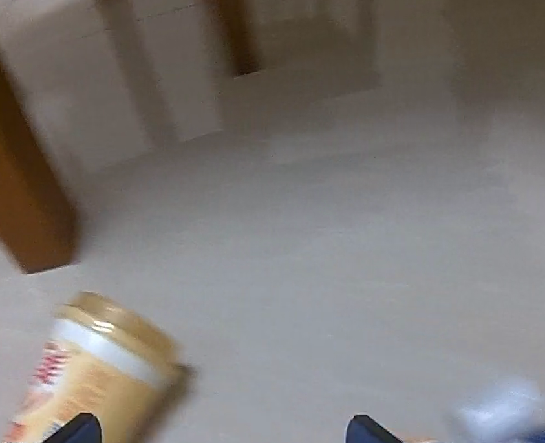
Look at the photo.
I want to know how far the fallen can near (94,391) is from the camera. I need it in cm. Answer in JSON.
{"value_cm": 21.3}
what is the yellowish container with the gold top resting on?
on the pale floor
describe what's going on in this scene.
a slightly blurry view looks down at a pale, shiny floor with brown wooden legs at the upper left. a yellowish container with a gold top and a white band lies tilted at the lower left, and part of a blurry white and blue item shows at the lower right. two dark gripper tips poke in along the bottom edge.
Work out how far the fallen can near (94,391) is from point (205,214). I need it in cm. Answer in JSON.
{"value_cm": 17.5}
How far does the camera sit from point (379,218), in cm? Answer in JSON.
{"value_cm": 34.0}
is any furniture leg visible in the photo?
yes, there are brown wooden legs near the top left.
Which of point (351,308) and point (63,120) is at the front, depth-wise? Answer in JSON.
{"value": "point (351,308)"}
